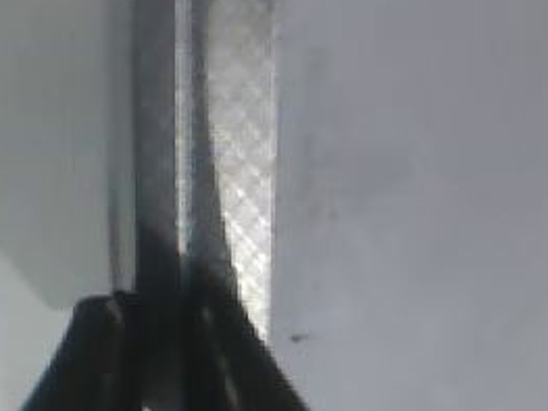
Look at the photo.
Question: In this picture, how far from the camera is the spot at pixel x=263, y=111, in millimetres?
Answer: That's 122 mm.

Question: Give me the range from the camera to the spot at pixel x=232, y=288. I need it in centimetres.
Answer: Around 13.0 cm.

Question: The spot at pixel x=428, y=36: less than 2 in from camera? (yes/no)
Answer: No

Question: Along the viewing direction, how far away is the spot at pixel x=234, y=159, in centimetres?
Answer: 12.3 cm.

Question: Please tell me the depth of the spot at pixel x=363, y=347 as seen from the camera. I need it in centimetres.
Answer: Its depth is about 14.6 cm.

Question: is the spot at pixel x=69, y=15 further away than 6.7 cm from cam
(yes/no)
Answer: Yes

